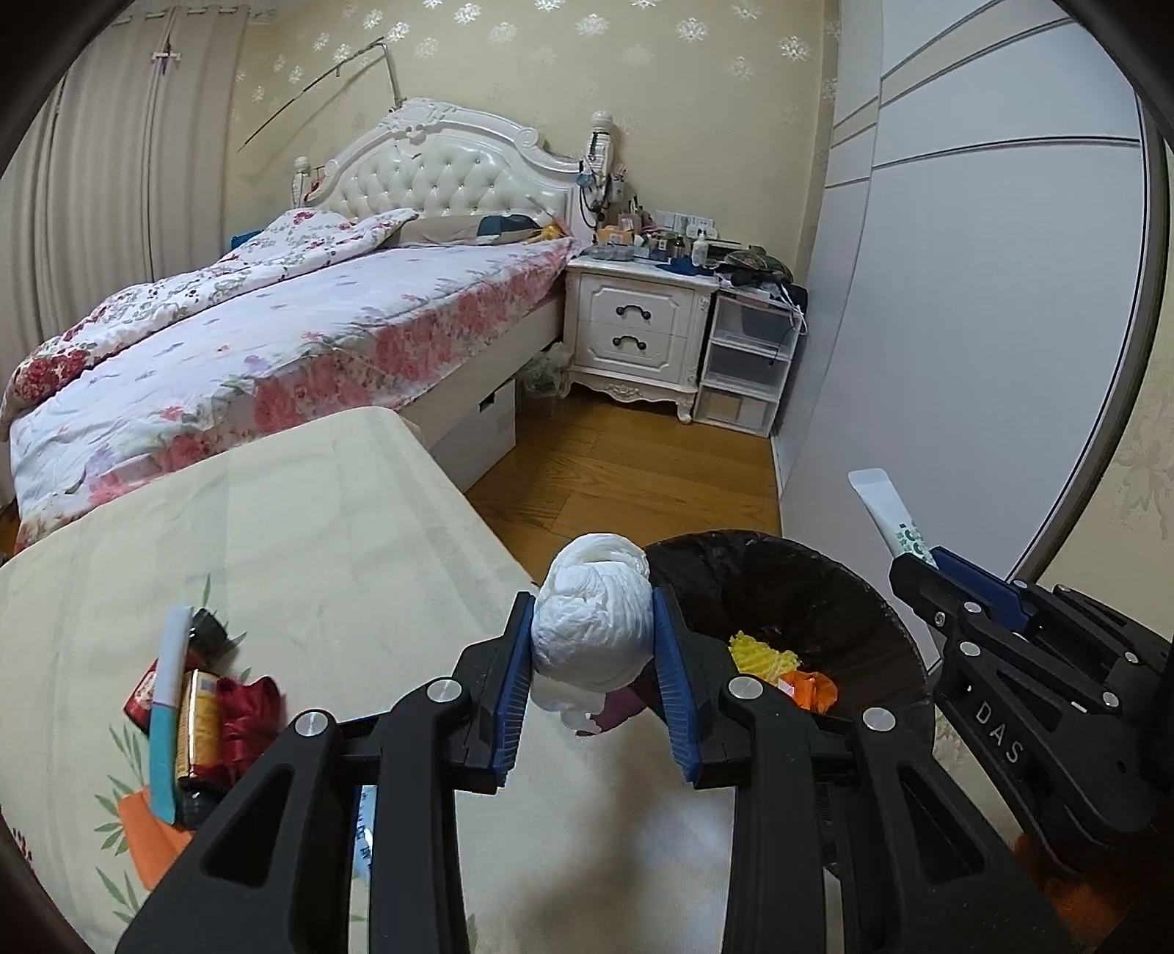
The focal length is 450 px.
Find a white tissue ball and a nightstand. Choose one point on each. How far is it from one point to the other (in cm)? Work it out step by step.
White tissue ball: at (593, 607), depth ≈ 9.8 cm
Nightstand: at (633, 332), depth ≈ 152.6 cm
Difference across the image ≈ 61.1 cm
Depth difference = 152.6 − 9.8 = 142.8 cm
Total distance = √(difference across the image² + depth difference²) = √(61.1² + 142.8²) = 155.3 cm
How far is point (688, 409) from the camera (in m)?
1.64
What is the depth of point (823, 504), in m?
0.92
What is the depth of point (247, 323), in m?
0.64
